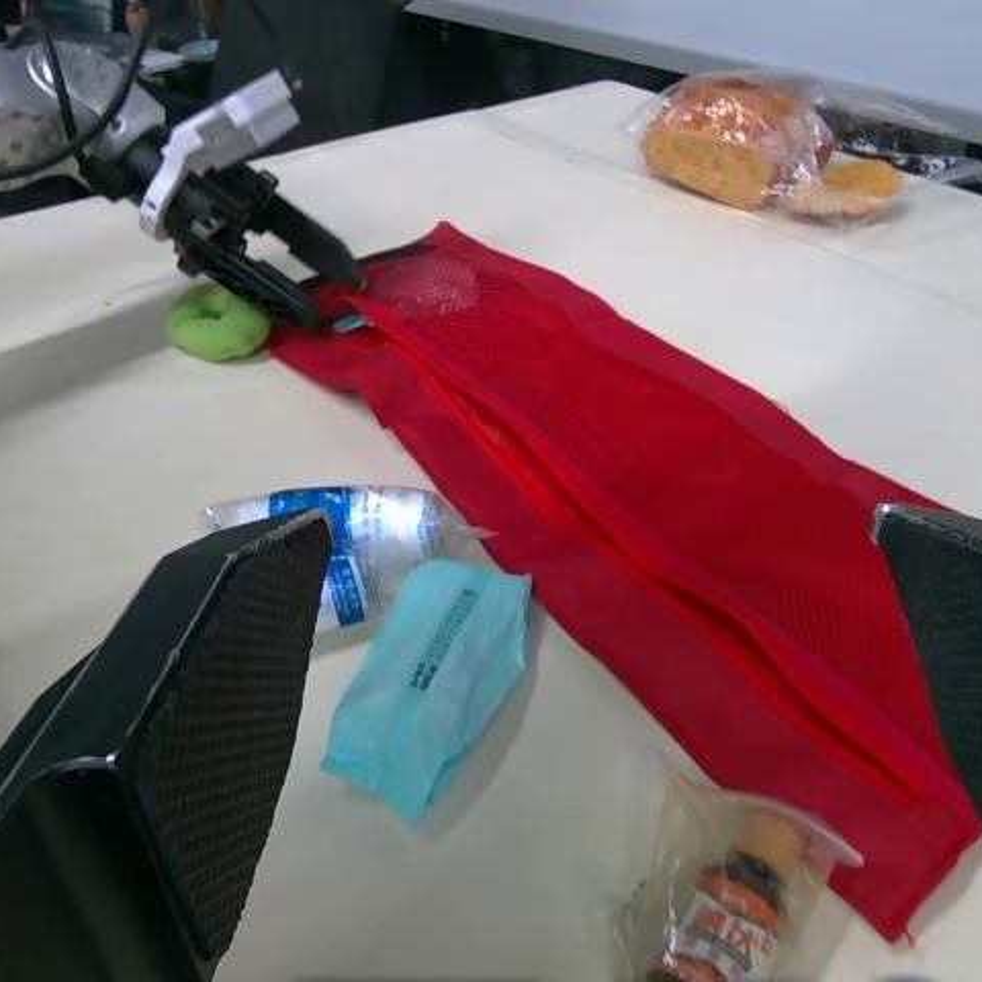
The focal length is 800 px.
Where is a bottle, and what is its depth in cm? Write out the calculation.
Pixel: (727, 931)
Edges: (696, 890), (779, 934)
Size in the image = √((779 − 696)² + (934 − 890)²) = 94 px
Actual size ≈ 2.3 cm
Depth = focal length × actual size ÷ size in the image = 800 × 2.3 ÷ 94 = 19.6 cm
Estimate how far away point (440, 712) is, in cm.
25.8
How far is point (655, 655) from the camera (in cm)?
29.9
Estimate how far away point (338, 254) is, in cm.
48.1
